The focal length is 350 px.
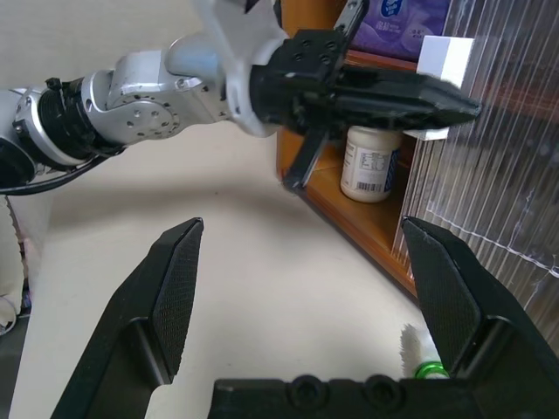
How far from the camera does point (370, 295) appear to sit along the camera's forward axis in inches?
10.94

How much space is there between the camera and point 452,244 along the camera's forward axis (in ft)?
0.281

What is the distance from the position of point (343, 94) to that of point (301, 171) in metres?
0.044

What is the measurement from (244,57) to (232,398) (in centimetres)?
16.4

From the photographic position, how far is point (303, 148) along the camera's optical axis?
18.7 cm

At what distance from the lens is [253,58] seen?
0.182m

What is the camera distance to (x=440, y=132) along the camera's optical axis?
7.77 inches

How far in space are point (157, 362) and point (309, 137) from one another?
5.46 inches

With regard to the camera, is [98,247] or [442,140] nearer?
[442,140]

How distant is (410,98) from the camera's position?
157 millimetres

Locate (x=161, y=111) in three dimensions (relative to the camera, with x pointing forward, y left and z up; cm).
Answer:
(23.5, 7.8, 6.7)

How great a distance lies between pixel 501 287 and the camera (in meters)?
0.073

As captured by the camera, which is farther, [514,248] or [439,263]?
[514,248]

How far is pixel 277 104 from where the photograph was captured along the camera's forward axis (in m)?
0.186

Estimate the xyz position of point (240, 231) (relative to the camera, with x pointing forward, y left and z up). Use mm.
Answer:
(347, 34, -23)

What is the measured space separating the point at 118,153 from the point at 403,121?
0.226 meters

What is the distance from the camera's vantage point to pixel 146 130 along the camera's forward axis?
0.254 meters

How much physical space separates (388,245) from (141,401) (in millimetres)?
241

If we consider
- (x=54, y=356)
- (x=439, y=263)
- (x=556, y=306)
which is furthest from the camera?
(x=54, y=356)

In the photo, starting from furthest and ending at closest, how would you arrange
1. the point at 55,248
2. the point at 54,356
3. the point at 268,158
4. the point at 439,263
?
the point at 268,158 → the point at 55,248 → the point at 54,356 → the point at 439,263

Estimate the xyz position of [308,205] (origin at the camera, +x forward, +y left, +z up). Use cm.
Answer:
(39.5, -3.9, 0.3)

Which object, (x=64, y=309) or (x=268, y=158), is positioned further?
(x=268, y=158)

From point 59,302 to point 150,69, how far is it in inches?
7.29
